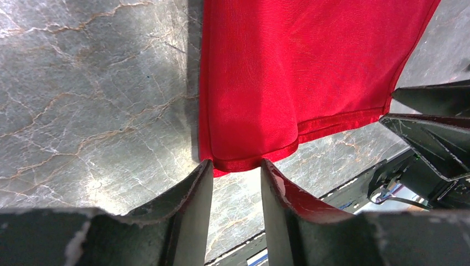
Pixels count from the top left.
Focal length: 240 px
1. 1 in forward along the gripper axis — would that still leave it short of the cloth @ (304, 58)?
Yes
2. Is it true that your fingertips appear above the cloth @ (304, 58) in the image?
No
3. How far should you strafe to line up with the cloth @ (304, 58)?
Right: 0.049 m
